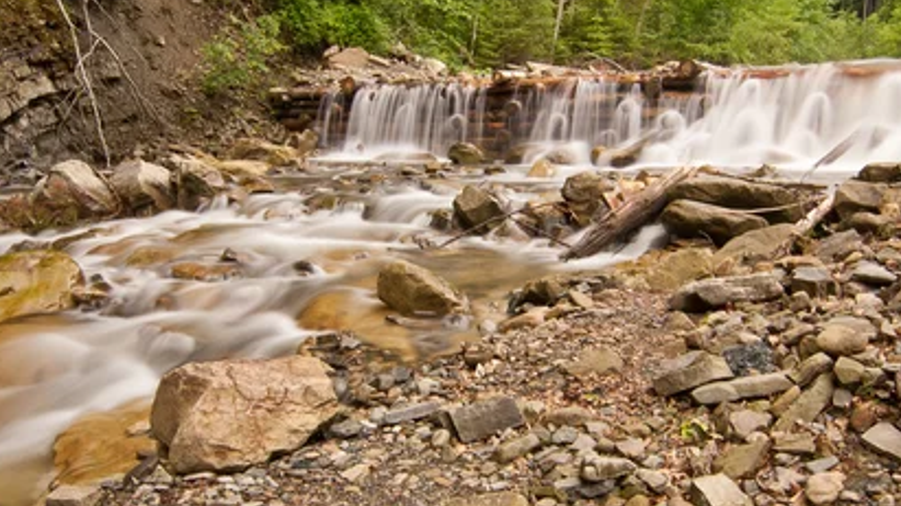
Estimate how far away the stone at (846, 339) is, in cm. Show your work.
Opposite edges: (815, 336), (868, 344)
Actual span ≈ 22.7 cm
Span in the image = √((868 − 815)² + (344 − 336)²) = 54 px
Focal length ≈ 690 px
Depth = focal length × actual span / span in the image = 690 × 22.7 / 54 = 290.1 cm
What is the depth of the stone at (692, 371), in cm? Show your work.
Opposite edges: (651, 387), (727, 363)
Actual span ≈ 36.0 cm
Span in the image = √((727 − 651)² + (387 − 363)²) = 80 px
Depth = focal length × actual span / span in the image = 690 × 36.0 / 80 = 310.5 cm
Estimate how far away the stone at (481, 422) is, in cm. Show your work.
Opposite edges: (451, 428), (522, 408)
Actual span ≈ 33.9 cm
Span in the image = √((522 − 451)² + (428 − 408)²) = 74 px
Depth = focal length × actual span / span in the image = 690 × 33.9 / 74 = 316.1 cm
